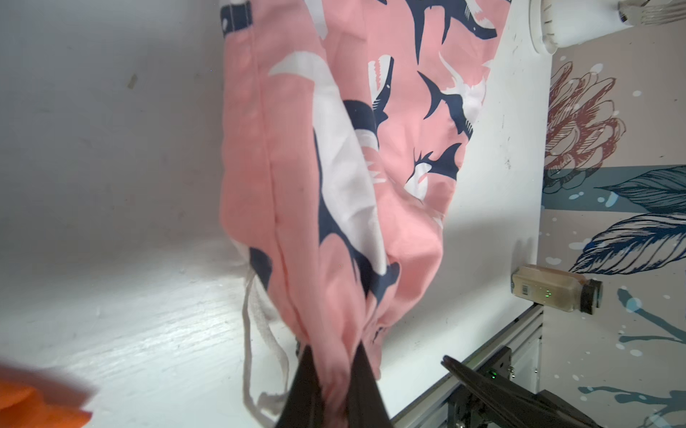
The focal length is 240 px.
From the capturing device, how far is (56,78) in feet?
0.34

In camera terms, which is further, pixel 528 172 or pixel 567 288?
pixel 528 172

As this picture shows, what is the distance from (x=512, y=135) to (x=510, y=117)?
1.12 inches

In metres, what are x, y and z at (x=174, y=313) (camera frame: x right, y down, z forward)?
(-0.096, 0.053, 0.138)

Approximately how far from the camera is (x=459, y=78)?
0.814ft

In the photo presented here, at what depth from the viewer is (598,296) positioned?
1.290 ft

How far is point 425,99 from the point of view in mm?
220

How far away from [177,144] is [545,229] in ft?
2.40

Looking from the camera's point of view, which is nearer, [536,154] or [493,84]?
[493,84]

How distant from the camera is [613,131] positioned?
48.6 centimetres

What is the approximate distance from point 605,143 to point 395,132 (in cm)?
57.8

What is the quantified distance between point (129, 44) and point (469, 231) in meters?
0.38

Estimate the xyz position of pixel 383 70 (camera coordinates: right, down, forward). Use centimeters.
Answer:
(3.1, -10.5, 18.7)

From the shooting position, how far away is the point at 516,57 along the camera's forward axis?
39.1 cm

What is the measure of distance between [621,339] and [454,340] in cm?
43.8

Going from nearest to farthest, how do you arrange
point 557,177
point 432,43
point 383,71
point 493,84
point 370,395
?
point 370,395
point 383,71
point 432,43
point 493,84
point 557,177

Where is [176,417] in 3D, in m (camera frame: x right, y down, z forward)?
(-0.099, 0.112, 0.143)

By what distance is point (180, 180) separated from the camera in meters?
0.13

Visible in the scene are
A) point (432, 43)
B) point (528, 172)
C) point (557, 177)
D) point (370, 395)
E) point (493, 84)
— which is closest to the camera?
point (370, 395)

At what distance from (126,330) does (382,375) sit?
22.3 centimetres

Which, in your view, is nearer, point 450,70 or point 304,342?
point 304,342

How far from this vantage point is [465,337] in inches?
14.21

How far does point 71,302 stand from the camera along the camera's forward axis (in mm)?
112
